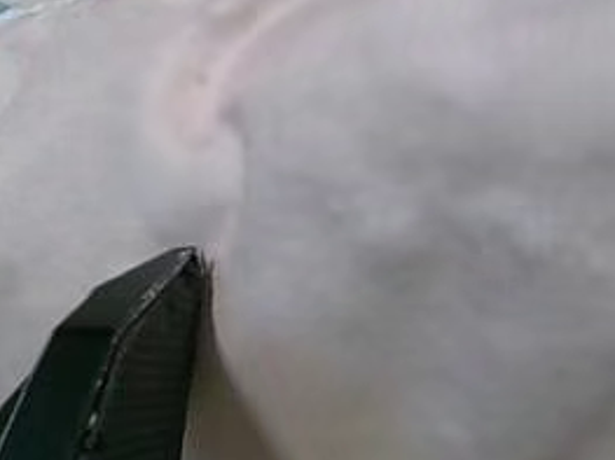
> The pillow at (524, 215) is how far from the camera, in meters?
0.080 m.
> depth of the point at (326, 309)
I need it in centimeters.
9.4 cm.
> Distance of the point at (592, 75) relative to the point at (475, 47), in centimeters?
1.2 cm.
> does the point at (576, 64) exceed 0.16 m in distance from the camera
No.
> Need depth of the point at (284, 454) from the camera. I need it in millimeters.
100 mm.
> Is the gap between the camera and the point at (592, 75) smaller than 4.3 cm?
No.
